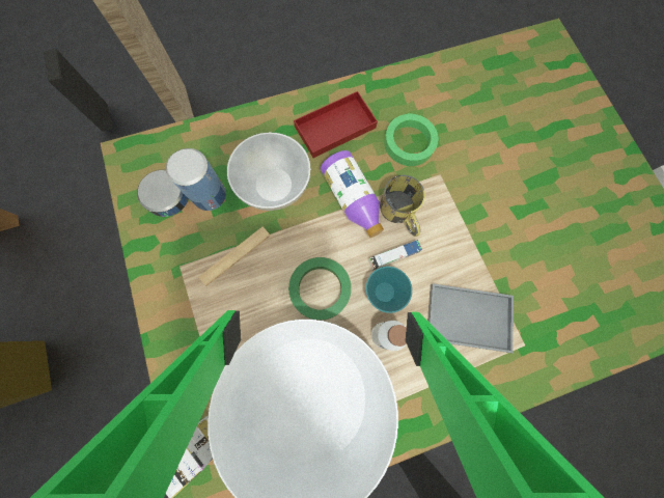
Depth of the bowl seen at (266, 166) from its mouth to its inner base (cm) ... 6.4
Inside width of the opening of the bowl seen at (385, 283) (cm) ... 7.5
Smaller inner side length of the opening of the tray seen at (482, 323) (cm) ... 9.3
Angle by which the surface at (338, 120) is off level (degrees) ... 0
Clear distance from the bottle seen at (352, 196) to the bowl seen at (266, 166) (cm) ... 2.4
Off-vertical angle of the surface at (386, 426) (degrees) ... 7
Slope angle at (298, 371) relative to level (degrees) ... 0
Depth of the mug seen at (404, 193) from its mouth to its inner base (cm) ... 6.0
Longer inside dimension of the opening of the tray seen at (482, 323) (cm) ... 14.0
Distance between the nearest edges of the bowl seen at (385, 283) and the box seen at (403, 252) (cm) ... 1.3
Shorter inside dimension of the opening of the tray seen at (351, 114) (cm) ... 7.8
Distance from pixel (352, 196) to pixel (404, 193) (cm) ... 12.7
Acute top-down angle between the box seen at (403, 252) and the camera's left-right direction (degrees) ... 21
